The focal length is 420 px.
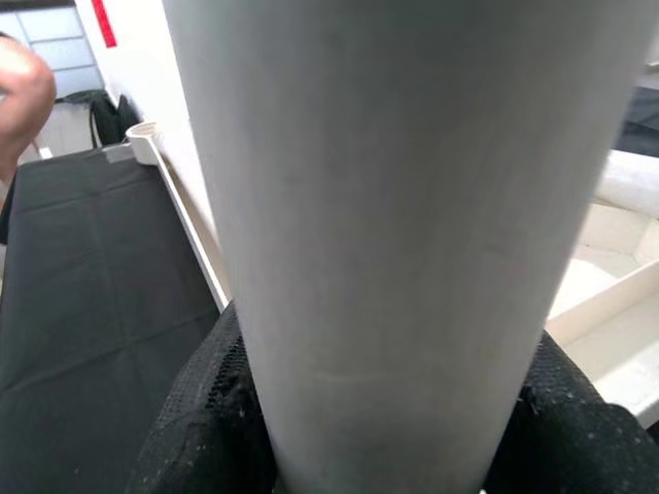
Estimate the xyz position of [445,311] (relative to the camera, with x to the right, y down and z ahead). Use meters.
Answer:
(0.014, 0.008, 0.051)

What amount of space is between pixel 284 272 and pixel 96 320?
31.6 centimetres

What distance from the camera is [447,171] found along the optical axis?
0.043 m

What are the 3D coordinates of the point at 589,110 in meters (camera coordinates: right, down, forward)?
(0.027, -0.014, 0.042)

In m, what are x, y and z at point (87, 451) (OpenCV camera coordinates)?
(-0.134, 0.115, 0.228)

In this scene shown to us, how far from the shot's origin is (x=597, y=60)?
4.0cm

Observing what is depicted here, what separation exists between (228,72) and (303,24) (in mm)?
10

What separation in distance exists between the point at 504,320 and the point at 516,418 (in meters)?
0.019

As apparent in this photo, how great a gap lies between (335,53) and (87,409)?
28.4cm

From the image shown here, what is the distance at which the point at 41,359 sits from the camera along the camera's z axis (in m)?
0.282

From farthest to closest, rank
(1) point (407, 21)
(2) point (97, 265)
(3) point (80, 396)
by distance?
(2) point (97, 265)
(3) point (80, 396)
(1) point (407, 21)

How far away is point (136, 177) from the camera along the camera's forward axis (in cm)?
51.7

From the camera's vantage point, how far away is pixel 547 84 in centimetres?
4.0

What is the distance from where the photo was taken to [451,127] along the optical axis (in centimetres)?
4.1

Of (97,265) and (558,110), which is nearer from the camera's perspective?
(558,110)

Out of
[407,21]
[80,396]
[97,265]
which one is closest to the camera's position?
[407,21]

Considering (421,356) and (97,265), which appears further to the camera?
(97,265)

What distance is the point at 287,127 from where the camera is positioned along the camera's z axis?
0.139 feet

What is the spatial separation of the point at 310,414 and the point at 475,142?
3.8 cm

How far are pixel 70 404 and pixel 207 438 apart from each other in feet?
0.831

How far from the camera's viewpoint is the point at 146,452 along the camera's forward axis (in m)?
0.055

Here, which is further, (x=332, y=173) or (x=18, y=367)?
(x=18, y=367)

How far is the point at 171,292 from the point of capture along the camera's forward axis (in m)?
0.332
